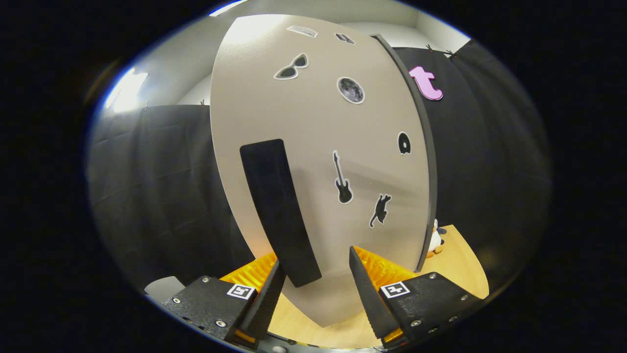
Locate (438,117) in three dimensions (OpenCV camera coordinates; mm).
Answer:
(610, -378, 578)

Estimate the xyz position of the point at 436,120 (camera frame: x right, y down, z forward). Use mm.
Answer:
(599, -362, 585)

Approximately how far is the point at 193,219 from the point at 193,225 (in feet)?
0.130

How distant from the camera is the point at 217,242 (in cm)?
82.2

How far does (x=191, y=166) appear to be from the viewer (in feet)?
2.400

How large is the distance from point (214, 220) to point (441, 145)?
1.373 m

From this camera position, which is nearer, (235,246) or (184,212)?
(184,212)

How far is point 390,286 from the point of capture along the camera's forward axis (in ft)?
0.217

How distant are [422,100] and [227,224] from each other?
4.621ft

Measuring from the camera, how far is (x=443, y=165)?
2.064ft

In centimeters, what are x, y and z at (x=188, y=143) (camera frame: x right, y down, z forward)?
(-77.7, -26.9, 70.5)

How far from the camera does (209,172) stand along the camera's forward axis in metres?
0.815

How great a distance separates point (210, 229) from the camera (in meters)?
0.802

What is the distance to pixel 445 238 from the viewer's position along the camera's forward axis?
0.566 meters

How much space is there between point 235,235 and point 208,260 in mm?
297

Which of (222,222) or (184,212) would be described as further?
(222,222)

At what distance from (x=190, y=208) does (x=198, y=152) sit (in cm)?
38.8

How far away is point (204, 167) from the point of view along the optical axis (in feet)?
2.601

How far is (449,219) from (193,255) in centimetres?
156.5

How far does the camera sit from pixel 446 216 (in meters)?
0.666
